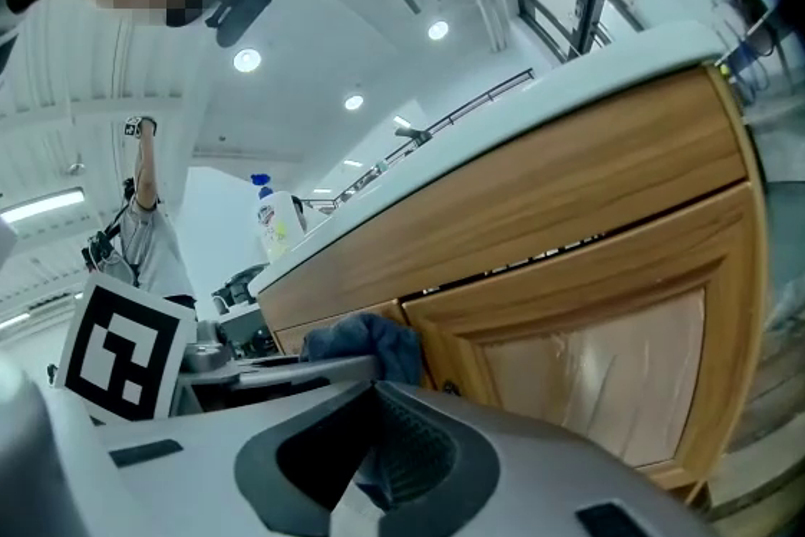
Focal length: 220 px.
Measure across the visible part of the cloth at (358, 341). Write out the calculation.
Actual size ≈ 9.2 cm
Opposite edges: (313, 329), (423, 358)
Size in the image = √((423 − 313)² + (358 − 329)²) = 114 px
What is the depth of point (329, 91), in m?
4.03
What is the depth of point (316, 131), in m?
4.90
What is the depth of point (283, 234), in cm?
37.0
